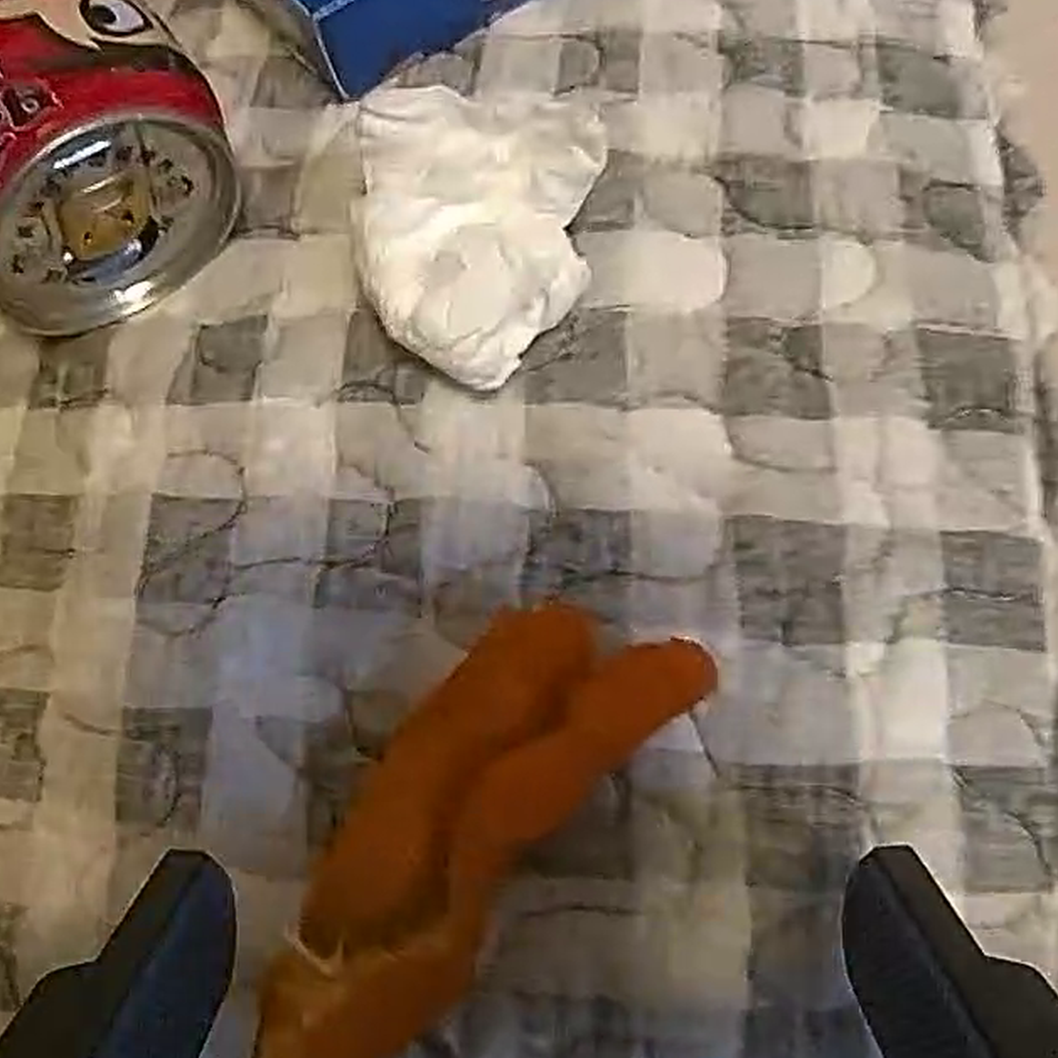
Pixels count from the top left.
How broad is the white tissue at (x=474, y=184)? (in cm)
3.3 centimeters
Depth reading at the white tissue at (x=474, y=184)? (in cm)
14.5 centimeters
